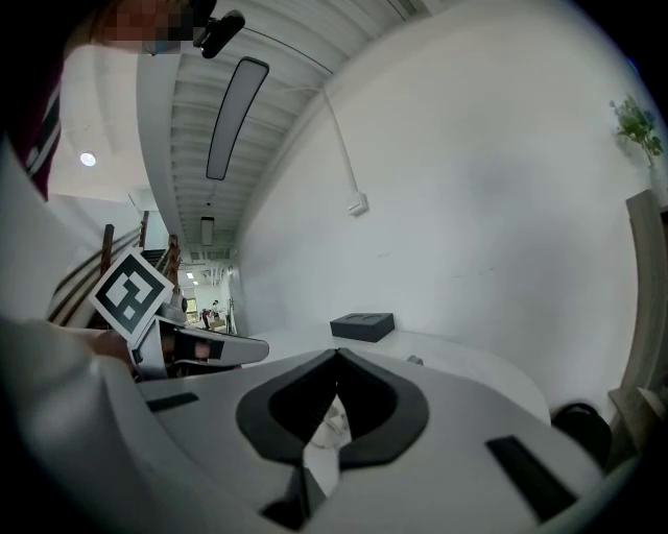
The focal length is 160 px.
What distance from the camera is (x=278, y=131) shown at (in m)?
1.297

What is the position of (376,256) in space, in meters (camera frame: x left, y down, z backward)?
(-0.175, -0.052, -0.673)

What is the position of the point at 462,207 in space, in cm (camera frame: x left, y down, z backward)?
(-41.5, -20.0, -41.6)

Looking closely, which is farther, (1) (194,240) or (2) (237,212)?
(1) (194,240)

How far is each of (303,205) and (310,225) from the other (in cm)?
18.9

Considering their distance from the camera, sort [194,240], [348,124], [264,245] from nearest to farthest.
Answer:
[348,124] < [264,245] < [194,240]

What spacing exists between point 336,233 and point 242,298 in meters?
2.738

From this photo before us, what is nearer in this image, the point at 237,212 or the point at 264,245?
the point at 264,245

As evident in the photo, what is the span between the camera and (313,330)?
83.8cm

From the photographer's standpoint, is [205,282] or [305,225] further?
[205,282]

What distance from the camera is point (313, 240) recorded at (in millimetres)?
996

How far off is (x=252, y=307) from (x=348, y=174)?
7.690 feet

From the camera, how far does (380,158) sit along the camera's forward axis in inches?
24.26

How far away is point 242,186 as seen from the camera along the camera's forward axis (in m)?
1.940

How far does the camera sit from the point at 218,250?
3.691 meters

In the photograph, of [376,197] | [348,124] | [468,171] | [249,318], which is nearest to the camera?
[468,171]

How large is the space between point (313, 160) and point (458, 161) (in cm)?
89.8

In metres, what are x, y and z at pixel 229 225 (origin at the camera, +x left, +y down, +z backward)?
(2.247, -0.888, -2.894)

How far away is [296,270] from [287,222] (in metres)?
0.420

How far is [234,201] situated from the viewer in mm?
2216

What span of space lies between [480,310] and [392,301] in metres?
0.325

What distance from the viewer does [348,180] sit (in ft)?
2.500

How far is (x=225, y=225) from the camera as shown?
286.9cm
